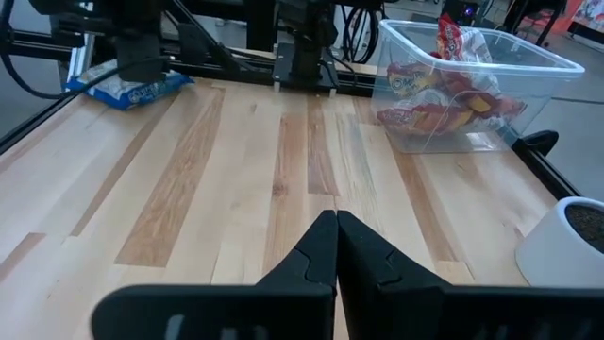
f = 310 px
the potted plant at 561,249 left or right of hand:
Right
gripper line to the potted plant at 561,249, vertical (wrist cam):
12 cm down
